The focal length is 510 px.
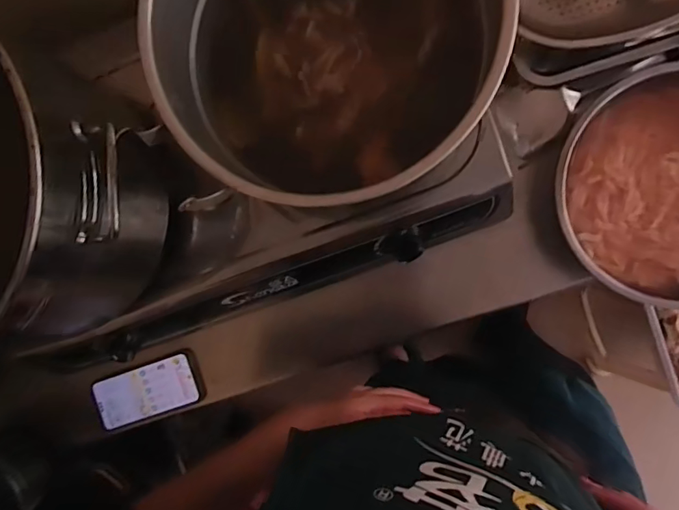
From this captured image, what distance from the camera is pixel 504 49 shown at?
41.0 centimetres

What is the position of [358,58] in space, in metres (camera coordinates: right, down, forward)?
(0.021, -0.213, 0.554)

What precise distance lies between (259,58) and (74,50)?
0.268 meters

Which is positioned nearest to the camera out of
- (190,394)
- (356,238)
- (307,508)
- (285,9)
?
(307,508)

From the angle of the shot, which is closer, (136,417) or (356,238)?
(356,238)

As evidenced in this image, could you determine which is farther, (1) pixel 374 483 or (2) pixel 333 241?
(2) pixel 333 241

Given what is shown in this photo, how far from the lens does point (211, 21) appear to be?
1.775 ft

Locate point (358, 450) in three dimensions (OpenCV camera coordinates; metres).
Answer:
(0.014, 0.147, 0.383)

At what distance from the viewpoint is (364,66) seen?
1.819 ft

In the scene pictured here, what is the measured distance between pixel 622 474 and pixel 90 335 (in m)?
0.663

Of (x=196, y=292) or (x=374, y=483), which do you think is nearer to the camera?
(x=374, y=483)

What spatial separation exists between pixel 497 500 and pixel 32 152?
42.7cm

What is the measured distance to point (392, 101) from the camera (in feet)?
1.819

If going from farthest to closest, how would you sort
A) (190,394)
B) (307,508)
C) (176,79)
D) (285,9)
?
(190,394), (285,9), (176,79), (307,508)

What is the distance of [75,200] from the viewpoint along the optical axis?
0.458 metres

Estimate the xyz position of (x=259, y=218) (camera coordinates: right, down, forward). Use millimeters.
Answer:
(-128, -59, 823)

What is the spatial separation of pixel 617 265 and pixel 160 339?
0.637 metres

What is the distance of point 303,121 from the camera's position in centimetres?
56.6

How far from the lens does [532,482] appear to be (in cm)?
39.6

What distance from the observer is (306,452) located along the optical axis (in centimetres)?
37.3

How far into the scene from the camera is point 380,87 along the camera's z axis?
1.821ft

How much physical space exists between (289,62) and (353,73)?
71 millimetres

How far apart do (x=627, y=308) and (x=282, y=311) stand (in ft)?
3.423
